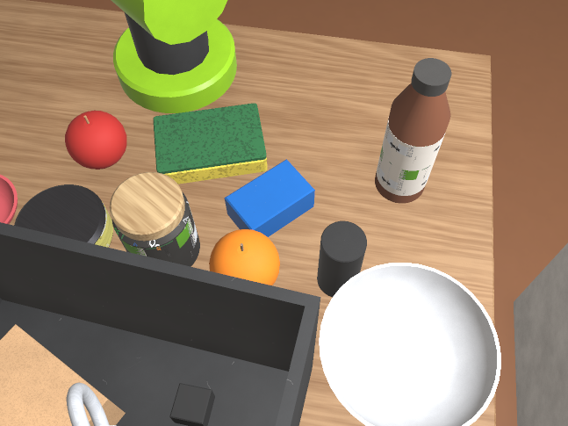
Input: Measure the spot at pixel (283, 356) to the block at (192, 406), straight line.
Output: approx 8.2 cm
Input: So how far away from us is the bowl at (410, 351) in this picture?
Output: The bowl at (410, 351) sits about 50.8 cm away.
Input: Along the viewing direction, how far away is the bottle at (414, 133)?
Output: It's 48.8 cm away.
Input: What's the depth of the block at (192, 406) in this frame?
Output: Close to 46.2 cm.
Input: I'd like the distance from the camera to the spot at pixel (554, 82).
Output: Close to 163.8 cm.
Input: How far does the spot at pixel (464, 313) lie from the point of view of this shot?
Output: The camera is 49.7 cm from the spot at pixel (464, 313).
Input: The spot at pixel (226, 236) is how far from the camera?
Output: Approximately 51.3 cm.
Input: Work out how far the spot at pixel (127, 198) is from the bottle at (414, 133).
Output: Around 24.9 cm, point to point.
